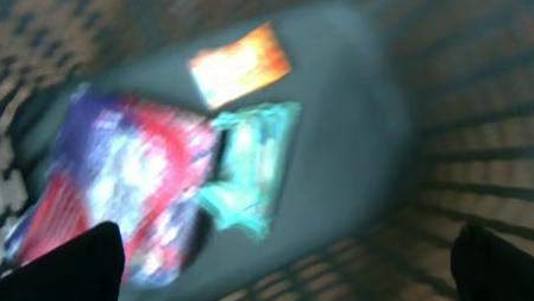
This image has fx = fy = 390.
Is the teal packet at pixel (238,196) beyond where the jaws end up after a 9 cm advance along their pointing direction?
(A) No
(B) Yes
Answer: B
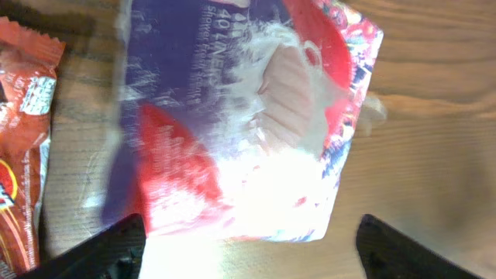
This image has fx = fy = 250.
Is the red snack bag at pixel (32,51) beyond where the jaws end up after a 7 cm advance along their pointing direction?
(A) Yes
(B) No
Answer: B
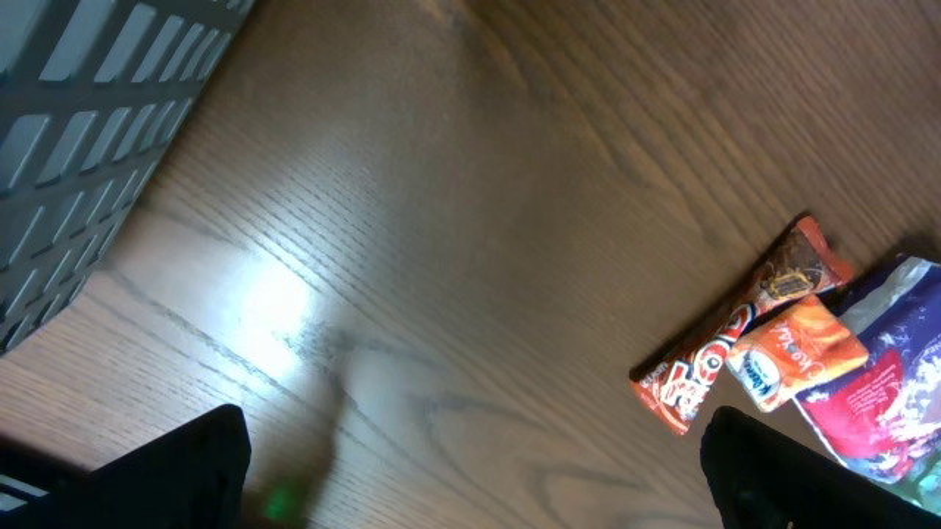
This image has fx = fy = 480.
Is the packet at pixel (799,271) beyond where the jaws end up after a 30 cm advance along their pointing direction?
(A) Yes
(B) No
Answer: B
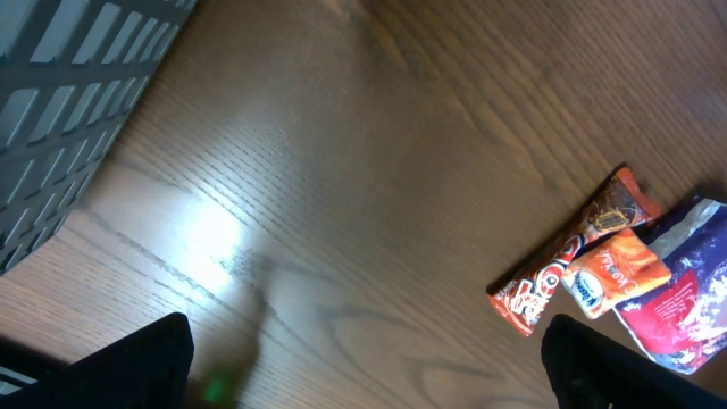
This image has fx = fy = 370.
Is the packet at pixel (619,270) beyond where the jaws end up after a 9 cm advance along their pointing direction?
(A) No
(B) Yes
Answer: B
